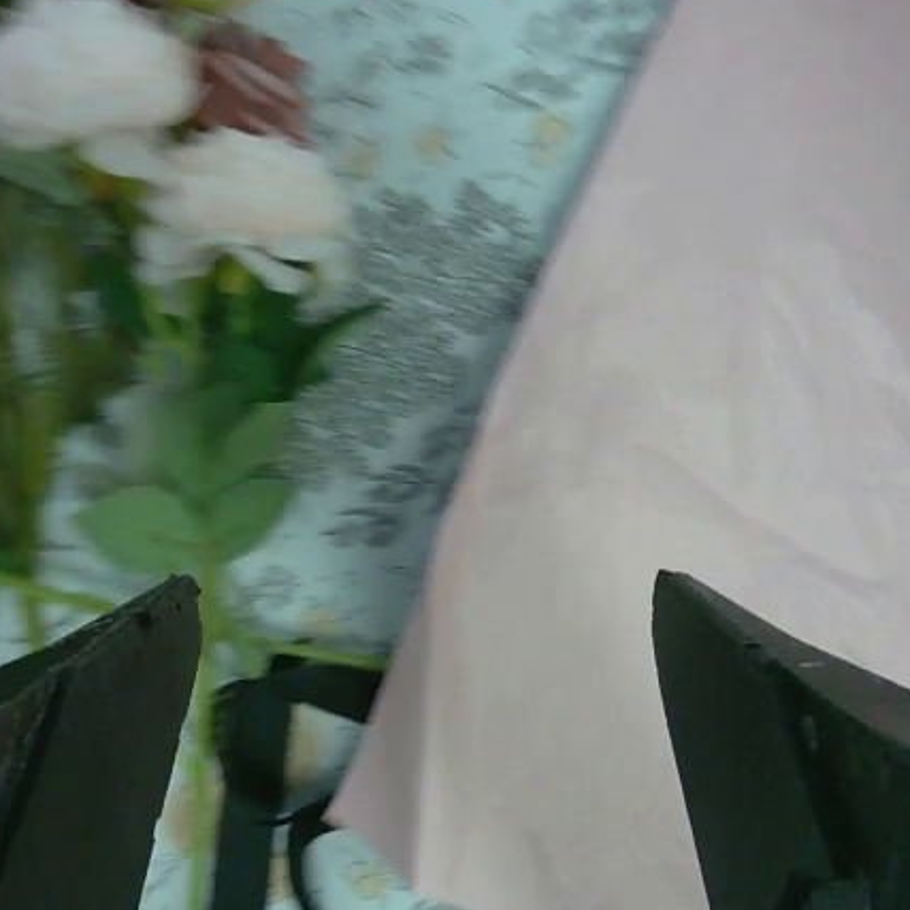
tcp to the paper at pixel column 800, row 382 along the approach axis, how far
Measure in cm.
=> 17.1
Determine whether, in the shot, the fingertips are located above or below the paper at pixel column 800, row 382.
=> below
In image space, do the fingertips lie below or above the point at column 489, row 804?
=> above
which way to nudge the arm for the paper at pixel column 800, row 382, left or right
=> right
